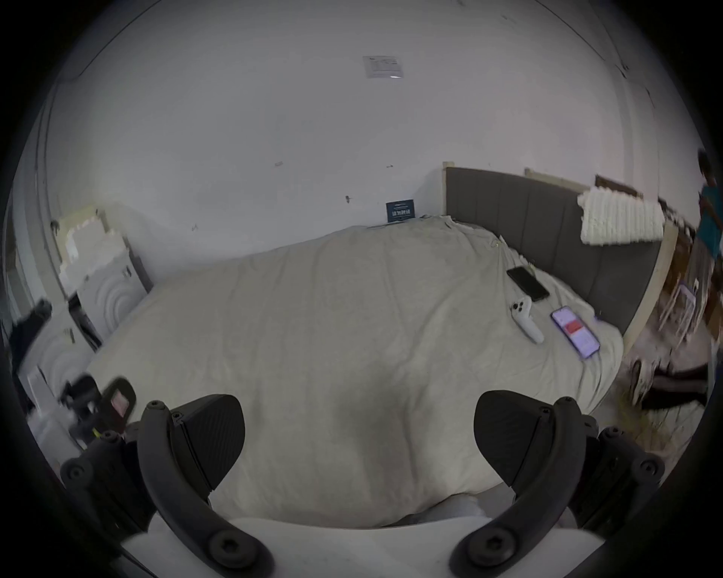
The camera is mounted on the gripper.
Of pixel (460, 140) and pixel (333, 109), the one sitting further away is pixel (460, 140).
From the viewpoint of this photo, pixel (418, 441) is 28.0 centimeters away.
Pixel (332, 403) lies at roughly 35.9 centimeters from the camera.
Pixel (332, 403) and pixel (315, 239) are 94.7 centimeters apart.
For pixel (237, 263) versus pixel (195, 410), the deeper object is pixel (237, 263).
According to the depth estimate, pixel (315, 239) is 114.7 centimeters from the camera.
